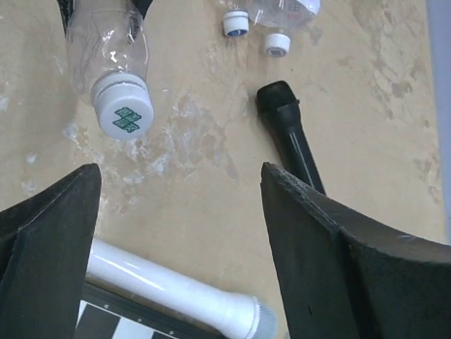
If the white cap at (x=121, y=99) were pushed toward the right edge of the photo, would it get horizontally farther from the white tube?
no

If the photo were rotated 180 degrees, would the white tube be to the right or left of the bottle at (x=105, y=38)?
left

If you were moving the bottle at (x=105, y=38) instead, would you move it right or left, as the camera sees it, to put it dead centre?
right

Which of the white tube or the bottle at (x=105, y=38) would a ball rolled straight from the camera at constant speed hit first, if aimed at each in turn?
the bottle

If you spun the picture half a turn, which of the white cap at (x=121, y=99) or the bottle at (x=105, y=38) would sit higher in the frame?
the white cap

